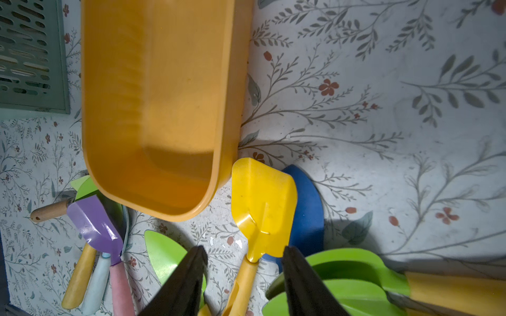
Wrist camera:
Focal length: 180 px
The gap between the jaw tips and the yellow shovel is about 80mm.
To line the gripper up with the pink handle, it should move 179mm to the left and 199mm down.
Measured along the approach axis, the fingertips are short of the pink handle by 80mm.
